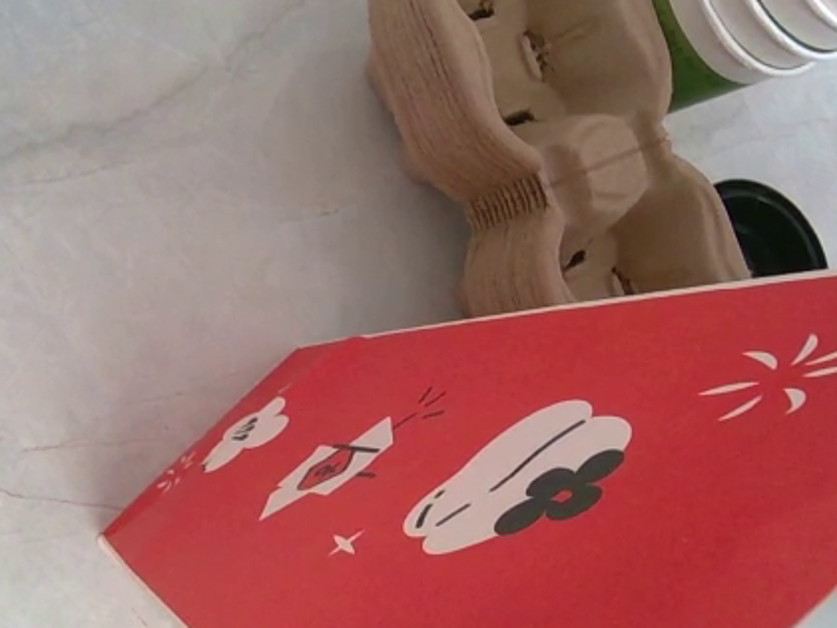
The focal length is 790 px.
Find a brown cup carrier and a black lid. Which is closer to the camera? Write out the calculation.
Brown cup carrier: pixel (519, 50), depth ~ 33.0 cm
Black lid: pixel (780, 244), depth ~ 39.2 cm
Compare the depths: 33.0 < 39.2
Closer: brown cup carrier
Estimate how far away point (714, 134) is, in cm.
44.9
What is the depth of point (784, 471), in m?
0.09
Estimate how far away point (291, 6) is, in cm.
33.7
